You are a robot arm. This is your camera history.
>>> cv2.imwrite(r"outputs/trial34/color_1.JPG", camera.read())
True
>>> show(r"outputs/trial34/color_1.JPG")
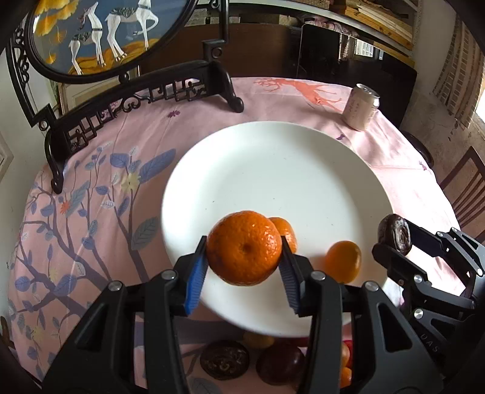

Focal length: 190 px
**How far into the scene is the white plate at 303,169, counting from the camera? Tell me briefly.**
Somewhere near 238 millimetres.

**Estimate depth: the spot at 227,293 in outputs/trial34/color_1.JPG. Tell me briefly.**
Close to 136 millimetres.

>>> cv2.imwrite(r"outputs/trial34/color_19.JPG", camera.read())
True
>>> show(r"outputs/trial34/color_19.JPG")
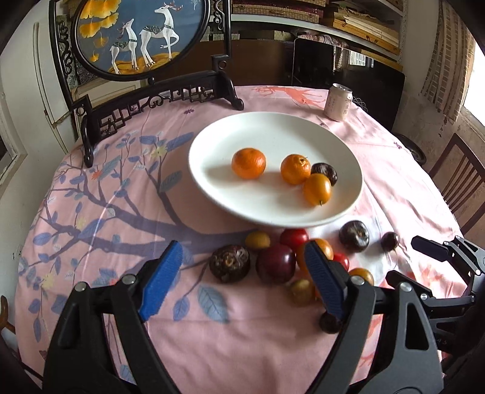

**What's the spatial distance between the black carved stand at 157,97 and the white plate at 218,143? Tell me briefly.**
Somewhere around 229 millimetres.

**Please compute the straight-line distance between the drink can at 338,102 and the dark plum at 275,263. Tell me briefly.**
Roughly 413 millimetres.

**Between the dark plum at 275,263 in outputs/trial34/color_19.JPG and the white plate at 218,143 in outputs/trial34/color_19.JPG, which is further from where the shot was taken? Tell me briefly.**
It would be the white plate.

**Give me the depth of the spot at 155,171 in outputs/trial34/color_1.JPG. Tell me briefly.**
It's 227 millimetres away.

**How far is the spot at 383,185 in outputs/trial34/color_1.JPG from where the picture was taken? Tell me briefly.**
It's about 234 millimetres away.

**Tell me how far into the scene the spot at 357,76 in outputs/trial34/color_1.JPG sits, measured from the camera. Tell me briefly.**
Approximately 1490 millimetres.

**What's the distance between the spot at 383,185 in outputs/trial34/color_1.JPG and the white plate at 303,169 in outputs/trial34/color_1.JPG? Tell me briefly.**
Roughly 145 millimetres.

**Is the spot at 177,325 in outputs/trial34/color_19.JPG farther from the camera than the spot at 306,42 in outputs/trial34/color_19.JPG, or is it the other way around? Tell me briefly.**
The farther one is the spot at 306,42 in outputs/trial34/color_19.JPG.

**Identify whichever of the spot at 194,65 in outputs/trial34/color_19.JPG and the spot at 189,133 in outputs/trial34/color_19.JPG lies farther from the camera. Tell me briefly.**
The spot at 194,65 in outputs/trial34/color_19.JPG is the farther one.

